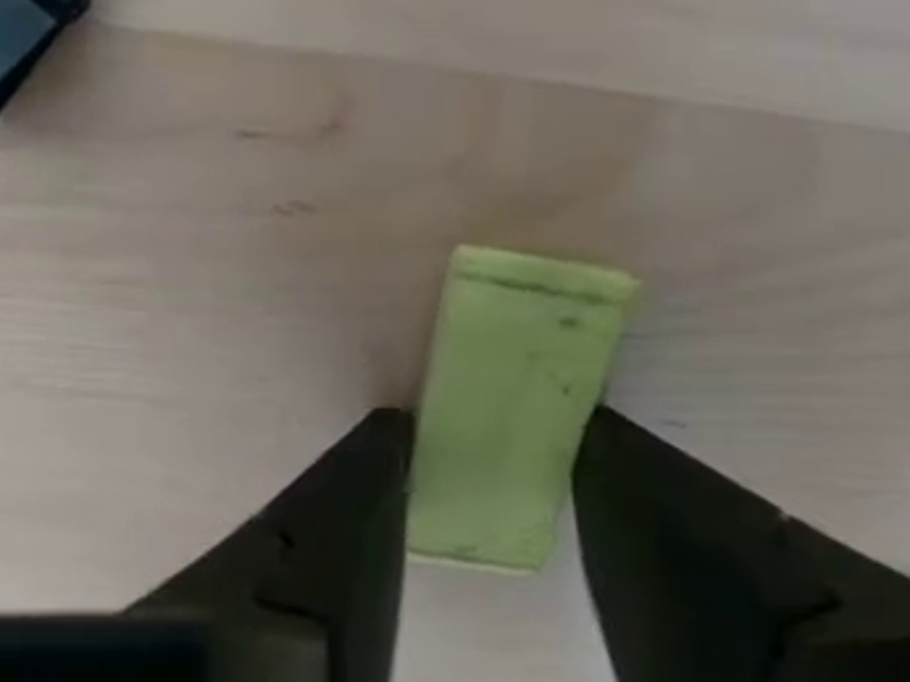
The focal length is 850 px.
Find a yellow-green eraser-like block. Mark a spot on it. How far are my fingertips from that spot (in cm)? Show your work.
Where the fingertips would meet: at (486, 440), depth: about 10.9 cm
Yellow-green eraser-like block: at (514, 409), depth: about 9.4 cm
Forward = object depth - fingertip depth = 9.4 - 10.9 = -1.5 cm
Right of the fingertips: about 0.2 cm
Down from the fingertips: about -0.6 cm
Distance = sqrt(forward^2 + right^2 + down^2) = sqrt((-1.5)^2 + 0.2^2 + (-0.6)^2) = 1.6 cm
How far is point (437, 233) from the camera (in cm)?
8.8
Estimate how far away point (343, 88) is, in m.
0.082
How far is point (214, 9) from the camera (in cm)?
7.9
